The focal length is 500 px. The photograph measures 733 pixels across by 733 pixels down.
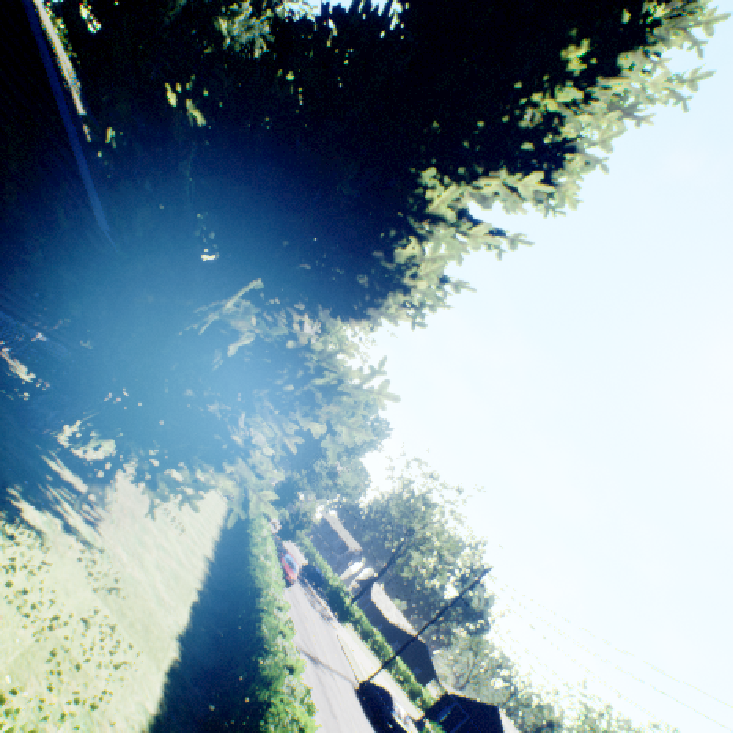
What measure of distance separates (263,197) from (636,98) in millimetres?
13327

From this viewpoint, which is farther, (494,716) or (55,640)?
(494,716)

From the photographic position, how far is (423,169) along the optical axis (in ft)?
43.6

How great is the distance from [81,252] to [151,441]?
5.53 metres

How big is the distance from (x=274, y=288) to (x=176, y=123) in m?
4.08

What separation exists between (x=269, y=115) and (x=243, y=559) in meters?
17.0

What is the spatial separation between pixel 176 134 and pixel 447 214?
20.6 feet

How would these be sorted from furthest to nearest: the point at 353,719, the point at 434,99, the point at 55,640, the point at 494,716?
the point at 494,716 > the point at 353,719 > the point at 434,99 > the point at 55,640

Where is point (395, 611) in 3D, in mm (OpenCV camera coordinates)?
(4420, 38846, 76438)

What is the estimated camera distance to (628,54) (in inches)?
603

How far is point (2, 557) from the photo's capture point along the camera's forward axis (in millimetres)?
6890

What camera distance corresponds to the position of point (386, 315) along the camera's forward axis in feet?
45.0

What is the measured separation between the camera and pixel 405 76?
1465 centimetres

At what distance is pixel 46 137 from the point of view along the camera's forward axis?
1152cm

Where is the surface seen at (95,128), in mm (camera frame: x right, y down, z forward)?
(-5887, -5072, 11008)

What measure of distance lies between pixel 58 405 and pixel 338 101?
1029 centimetres

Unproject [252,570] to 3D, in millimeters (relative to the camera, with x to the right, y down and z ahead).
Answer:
(-4066, 7229, 16845)

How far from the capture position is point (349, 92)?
13.3 m

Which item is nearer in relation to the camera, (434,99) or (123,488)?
(434,99)

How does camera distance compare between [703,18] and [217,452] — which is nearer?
[217,452]

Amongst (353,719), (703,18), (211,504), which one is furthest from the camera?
(211,504)

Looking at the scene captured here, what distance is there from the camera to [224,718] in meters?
8.29

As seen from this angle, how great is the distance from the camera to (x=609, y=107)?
60.9ft
